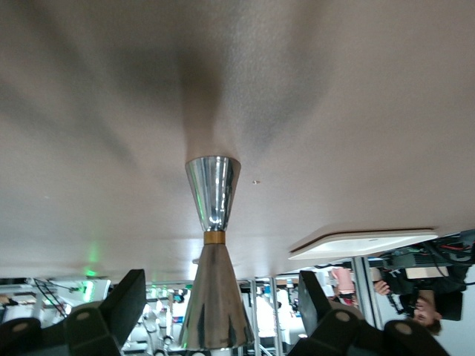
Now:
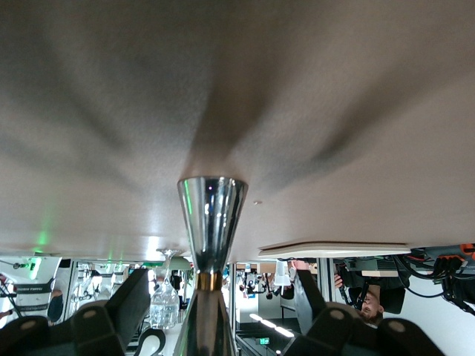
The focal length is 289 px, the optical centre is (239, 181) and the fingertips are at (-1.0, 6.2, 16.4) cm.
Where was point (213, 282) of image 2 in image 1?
[218, 238]
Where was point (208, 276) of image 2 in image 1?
[213, 232]
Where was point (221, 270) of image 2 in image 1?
[225, 232]
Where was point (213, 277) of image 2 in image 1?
[217, 234]
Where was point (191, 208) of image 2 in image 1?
[195, 184]
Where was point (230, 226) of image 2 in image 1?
[227, 194]
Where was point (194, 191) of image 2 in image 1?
[195, 169]
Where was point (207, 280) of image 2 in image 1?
[212, 236]
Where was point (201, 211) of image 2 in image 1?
[203, 184]
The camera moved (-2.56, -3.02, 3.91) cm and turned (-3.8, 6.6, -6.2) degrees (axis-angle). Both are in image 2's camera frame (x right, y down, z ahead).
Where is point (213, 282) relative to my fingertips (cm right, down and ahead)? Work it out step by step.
Same point in image 1: (218, 238)
Lens distortion: small
Without the rotation = (218, 238) rotated by (3.8, -6.6, 6.2) degrees = (179, 215)
Parallax in y = 215 - 282 = -67 px
Pixels from centre = 215 - 181 = 34 px
Depth = (focal length * move down - pixels from centre * move ahead) / parallax = (289 * (-3.02) - 34 * 3.91) / (-67) = (-872.78 - 132.94) / (-67) = -1005.72 / (-67) = 15.0 cm
Right of the camera = (x - centre x) * depth / focal length = (213 - 239) * 15.0 / 289 = -1.3 cm
Down from the camera = (y - centre y) * depth / focal length = (282 - 181) * 15.0 / 289 = 5.2 cm
From the fingertips = (right, down, depth) - fingertips = (-1.3, 5.2, 15.0) - (-1.0, 6.2, 16.4) = (-0.3, -1.0, -1.4) cm
Between the fingers? yes
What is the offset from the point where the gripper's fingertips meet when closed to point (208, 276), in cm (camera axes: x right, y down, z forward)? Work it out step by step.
Same point in image 1: (213, 232)
Lens distortion: small
Without the rotation = (213, 232) rotated by (3.8, -6.6, 6.2) degrees = (175, 208)
Parallax in y = 208 - 276 = -68 px
Pixels from centre = 208 - 181 = 27 px
Depth = (focal length * move down - pixels from centre * move ahead) / parallax = (289 * (-3.02) - 27 * 3.91) / (-68) = (-872.78 - 105.57) / (-68) = -978.35 / (-68) = 14.4 cm
Right of the camera = (x - centre x) * depth / focal length = (208 - 239) * 14.4 / 289 = -1.5 cm
Down from the camera = (y - centre y) * depth / focal length = (276 - 181) * 14.4 / 289 = 4.7 cm
From the fingertips = (right, down, depth) - fingertips = (-1.5, 4.7, 14.4) - (-1.0, 6.2, 16.4) = (-0.5, -1.5, -2.0) cm
Between the fingers? maybe
